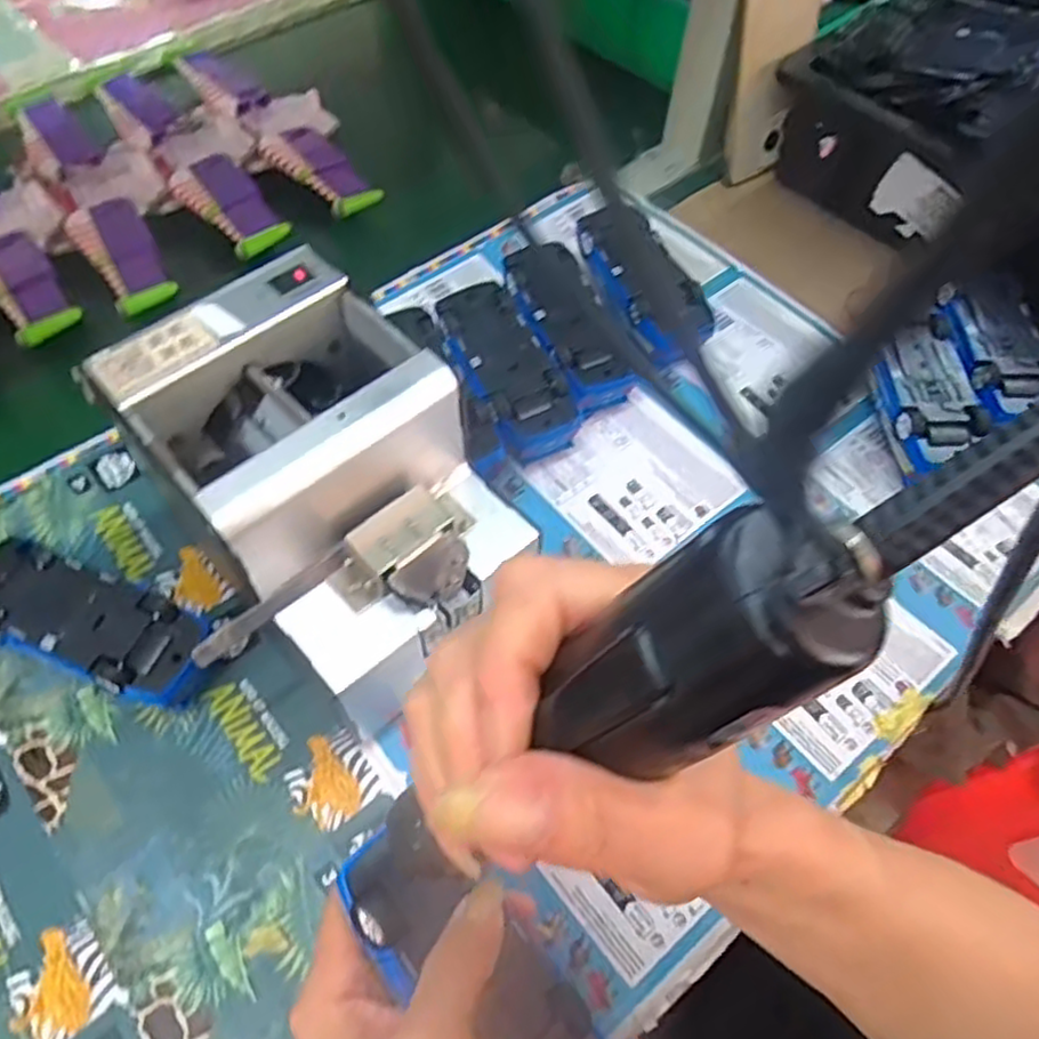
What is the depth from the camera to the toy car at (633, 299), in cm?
53.2
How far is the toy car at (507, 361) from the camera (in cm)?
48.7
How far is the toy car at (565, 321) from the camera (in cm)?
51.2
